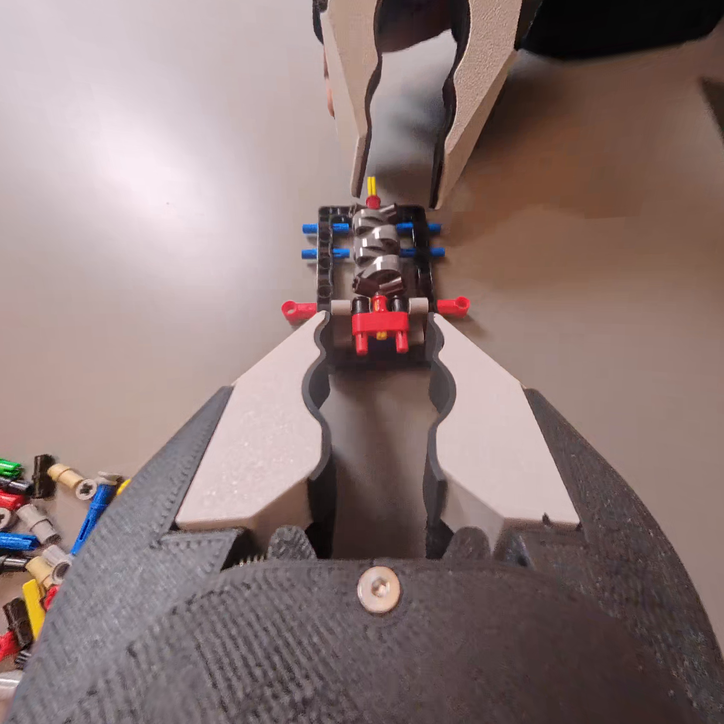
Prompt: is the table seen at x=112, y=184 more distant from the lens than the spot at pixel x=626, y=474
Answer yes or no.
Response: yes

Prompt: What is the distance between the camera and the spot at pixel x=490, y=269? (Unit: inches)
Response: approximately 7.1 inches

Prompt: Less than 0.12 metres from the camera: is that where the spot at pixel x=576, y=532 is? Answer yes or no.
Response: yes

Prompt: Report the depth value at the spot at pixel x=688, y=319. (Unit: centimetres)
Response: approximately 17.0 centimetres

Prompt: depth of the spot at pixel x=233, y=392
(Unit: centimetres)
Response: approximately 9.4 centimetres

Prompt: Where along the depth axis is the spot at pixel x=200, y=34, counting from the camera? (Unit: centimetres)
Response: approximately 23.7 centimetres

